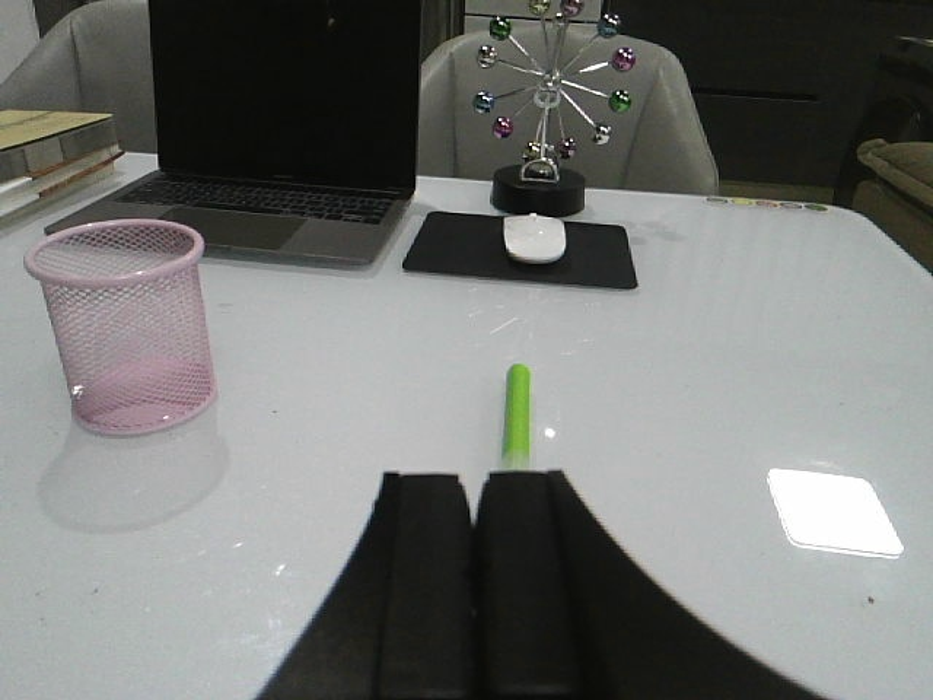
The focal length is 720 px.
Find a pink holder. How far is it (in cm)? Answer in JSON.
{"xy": [121, 283], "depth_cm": 36.8}
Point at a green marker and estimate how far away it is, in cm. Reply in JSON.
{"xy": [516, 436], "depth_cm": 40.1}
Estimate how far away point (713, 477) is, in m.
0.398
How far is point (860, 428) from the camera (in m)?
0.447
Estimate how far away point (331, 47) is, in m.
0.768
